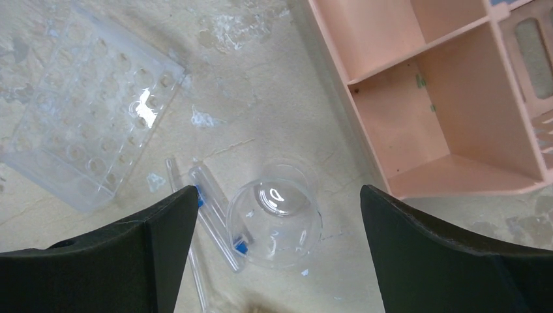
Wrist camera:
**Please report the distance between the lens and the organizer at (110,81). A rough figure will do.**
9 in

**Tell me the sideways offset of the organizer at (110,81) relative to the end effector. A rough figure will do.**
5 in to the left

